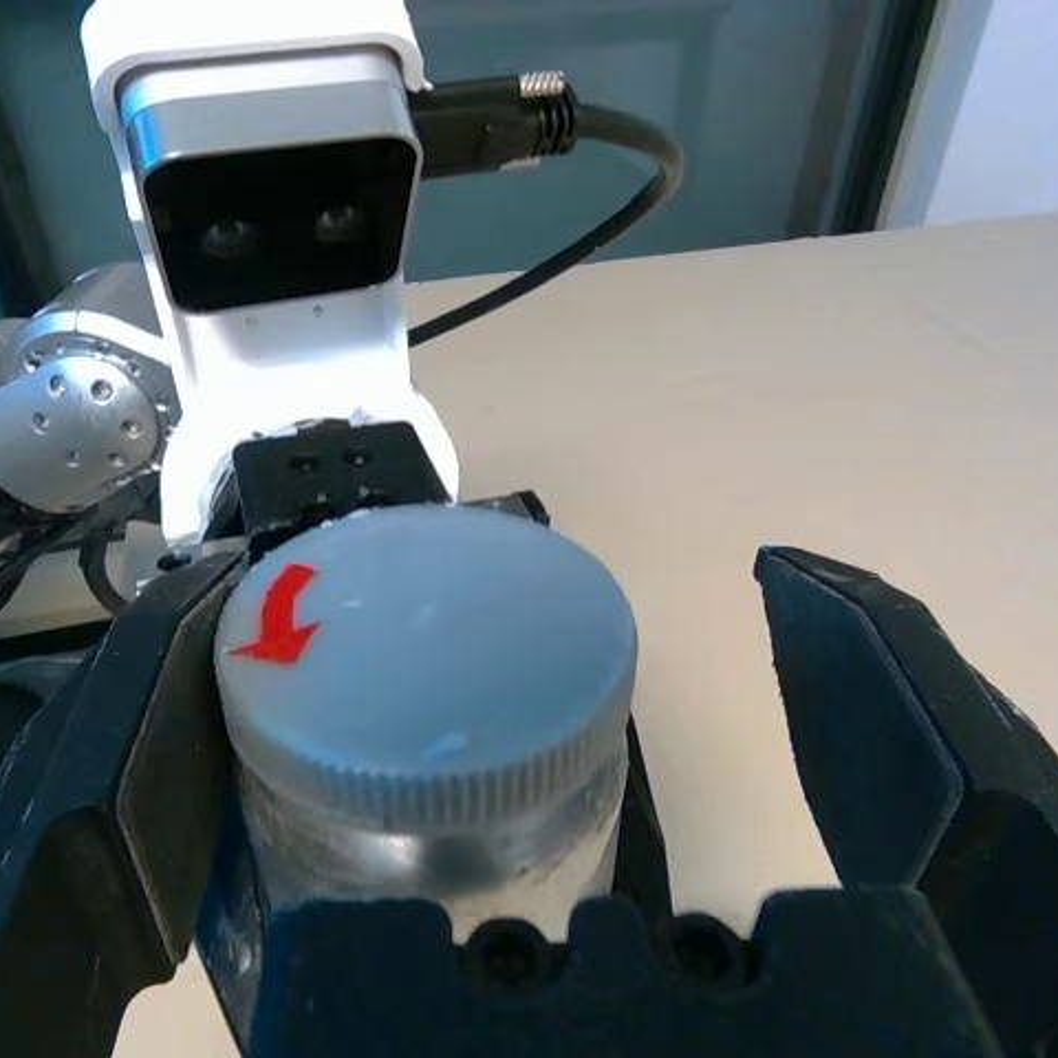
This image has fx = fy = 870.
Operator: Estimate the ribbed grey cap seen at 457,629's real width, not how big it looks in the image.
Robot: Probably around 4.7 cm.
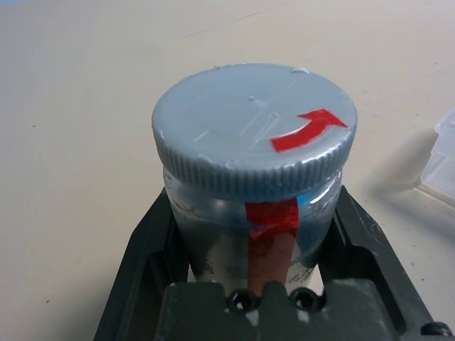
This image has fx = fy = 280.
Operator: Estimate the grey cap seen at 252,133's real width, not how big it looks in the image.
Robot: Probably around 4.7 cm.
